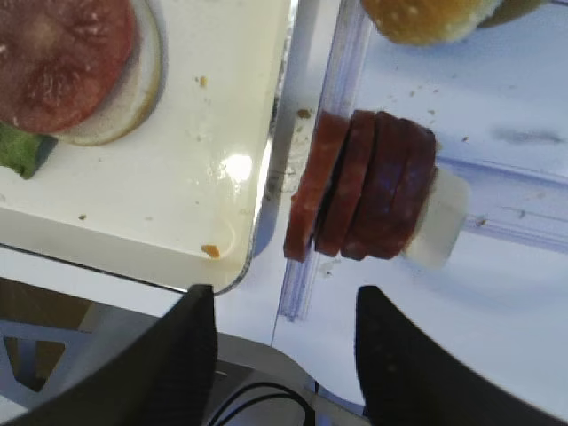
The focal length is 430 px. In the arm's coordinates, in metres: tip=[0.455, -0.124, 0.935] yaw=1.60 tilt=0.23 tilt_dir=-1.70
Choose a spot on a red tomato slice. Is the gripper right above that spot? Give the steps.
Red tomato slice: at (66, 49)
Where the gripper would land: (313, 244)
Offset right in the picture ≈ -0.120 m
Offset up in the picture ≈ 0.068 m
Picture right, in the arm's axes = (cos(yaw), sin(yaw)) = (cos(1.60), sin(1.60)) = (-0.029, 1.000)
Picture up, in the arm's axes = (-sin(yaw), cos(yaw)) = (-1.000, -0.029)
Move = offset right × picture right + offset up × picture up = -0.120 × (-0.029, 1.000) + 0.068 × (-1.000, -0.029) = (-0.065, -0.122) m
New position = tip + move = (0.455, -0.124) + (-0.065, -0.122) = (0.390, -0.246) m
Distance to move = √((-0.065)² + (-0.122)²) = 0.138 m
Lined up (within 0.02 m)? 0.138 ≥ 0.02, so no
